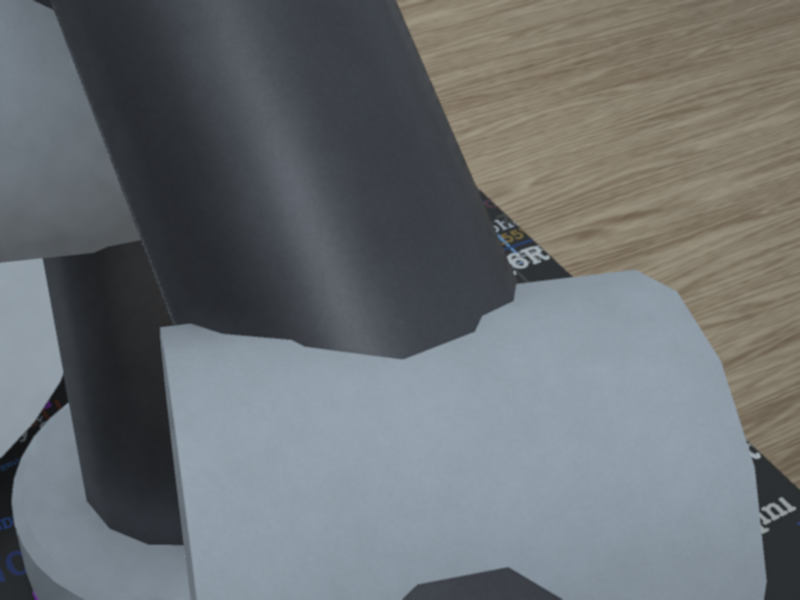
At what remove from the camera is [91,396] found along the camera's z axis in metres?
0.398

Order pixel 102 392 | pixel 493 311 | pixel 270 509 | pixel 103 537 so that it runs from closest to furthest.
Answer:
pixel 270 509, pixel 493 311, pixel 102 392, pixel 103 537

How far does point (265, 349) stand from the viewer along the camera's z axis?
9.23 inches

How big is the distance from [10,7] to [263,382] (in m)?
0.138

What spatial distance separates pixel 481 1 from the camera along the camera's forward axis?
274.3cm

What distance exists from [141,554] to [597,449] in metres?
0.249

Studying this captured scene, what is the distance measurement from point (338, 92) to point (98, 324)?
0.516 ft

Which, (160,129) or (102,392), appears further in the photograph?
(102,392)

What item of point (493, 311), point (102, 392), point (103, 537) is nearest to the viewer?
point (493, 311)

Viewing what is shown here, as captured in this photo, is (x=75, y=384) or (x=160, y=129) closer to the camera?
(x=160, y=129)

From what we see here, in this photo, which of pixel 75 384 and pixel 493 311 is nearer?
pixel 493 311

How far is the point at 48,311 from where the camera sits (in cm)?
55.1

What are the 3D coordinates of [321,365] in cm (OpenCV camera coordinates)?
(-1.4, 1.2, 23.2)

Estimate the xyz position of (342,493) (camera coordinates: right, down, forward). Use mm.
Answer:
(-10, 33, 216)

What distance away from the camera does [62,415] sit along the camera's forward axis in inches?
18.95

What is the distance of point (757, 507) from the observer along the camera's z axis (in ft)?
0.750

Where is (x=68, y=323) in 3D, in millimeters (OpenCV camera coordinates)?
(-101, 7, 384)

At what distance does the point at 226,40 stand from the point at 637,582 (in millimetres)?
128

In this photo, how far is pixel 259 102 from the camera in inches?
9.58

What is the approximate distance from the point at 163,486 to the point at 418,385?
0.210 metres

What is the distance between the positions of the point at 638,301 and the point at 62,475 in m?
0.277

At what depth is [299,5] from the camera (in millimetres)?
250

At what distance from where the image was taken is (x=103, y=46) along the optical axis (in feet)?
0.844
